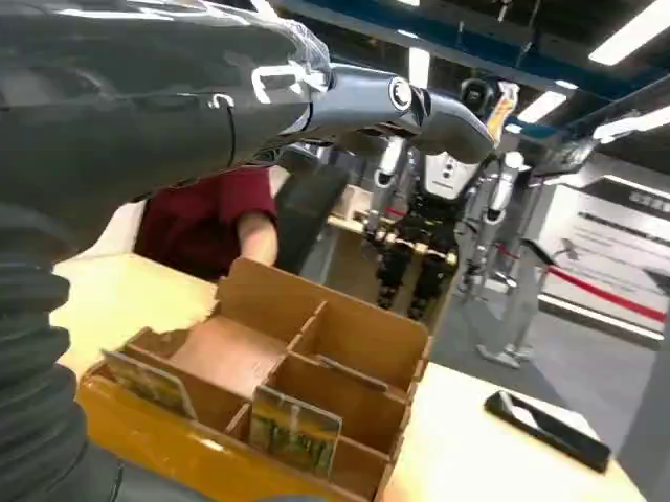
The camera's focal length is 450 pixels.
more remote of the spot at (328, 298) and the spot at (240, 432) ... spot at (328, 298)
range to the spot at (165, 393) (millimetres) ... 268
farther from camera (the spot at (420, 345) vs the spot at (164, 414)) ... spot at (420, 345)
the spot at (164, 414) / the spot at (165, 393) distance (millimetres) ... 17
